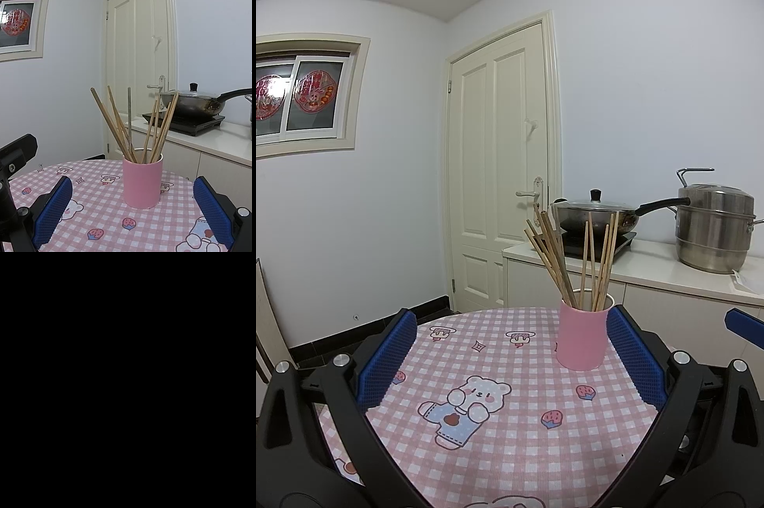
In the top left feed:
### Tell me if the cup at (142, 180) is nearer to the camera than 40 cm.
yep

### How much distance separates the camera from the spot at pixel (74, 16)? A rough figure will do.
The camera is 120 cm from the spot at pixel (74, 16).

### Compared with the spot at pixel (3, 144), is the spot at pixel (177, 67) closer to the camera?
yep

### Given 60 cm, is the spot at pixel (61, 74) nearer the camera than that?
nope

